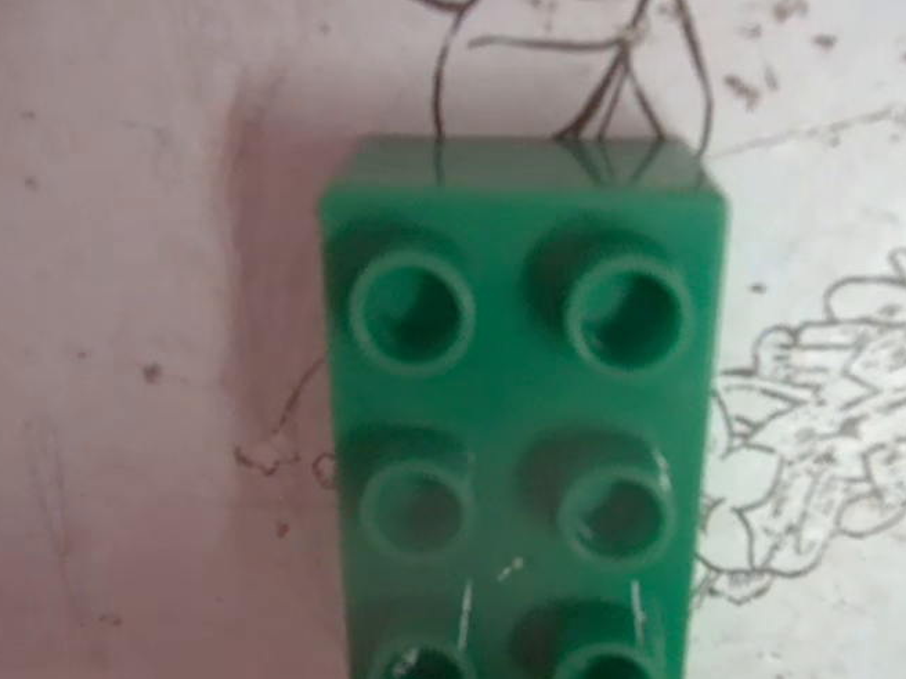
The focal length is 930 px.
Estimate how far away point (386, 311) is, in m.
0.08
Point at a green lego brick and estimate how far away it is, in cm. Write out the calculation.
Position in the image: (523, 263)
Edges: (335, 430), (704, 440)
Span in the image = √((704 - 335)² + (440 - 430)²) = 369 px
Physical span ≈ 3.3 cm
Distance from the camera = focal length · physical span / span in the image = 930 · 3.3 / 369 = 8.3 cm
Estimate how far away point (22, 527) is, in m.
0.10
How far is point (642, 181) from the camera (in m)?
0.08
